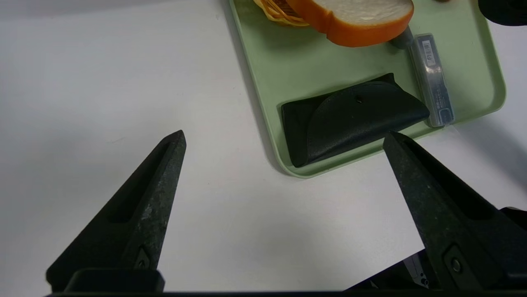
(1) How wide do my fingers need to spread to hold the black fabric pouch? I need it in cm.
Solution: 6.5 cm.
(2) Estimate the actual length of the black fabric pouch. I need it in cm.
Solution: 16.1 cm.
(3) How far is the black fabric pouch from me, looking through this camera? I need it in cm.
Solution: 28.1 cm.
